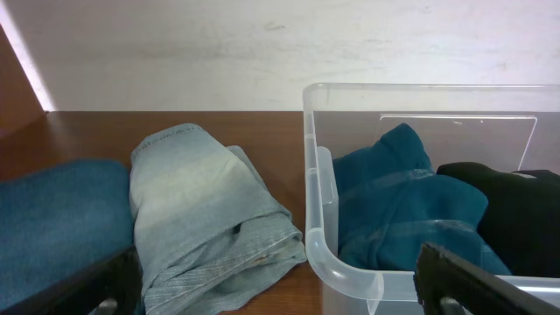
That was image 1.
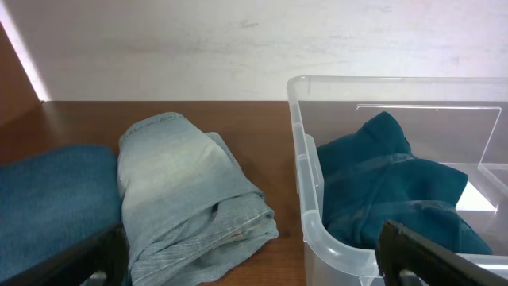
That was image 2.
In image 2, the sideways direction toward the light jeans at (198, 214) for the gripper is left.
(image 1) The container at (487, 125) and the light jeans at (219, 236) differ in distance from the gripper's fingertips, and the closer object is the light jeans.
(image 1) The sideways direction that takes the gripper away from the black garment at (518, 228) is left.
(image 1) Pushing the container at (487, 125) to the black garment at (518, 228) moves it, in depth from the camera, closer
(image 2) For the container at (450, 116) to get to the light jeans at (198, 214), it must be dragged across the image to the left.
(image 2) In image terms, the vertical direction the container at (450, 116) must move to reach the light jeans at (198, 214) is down.
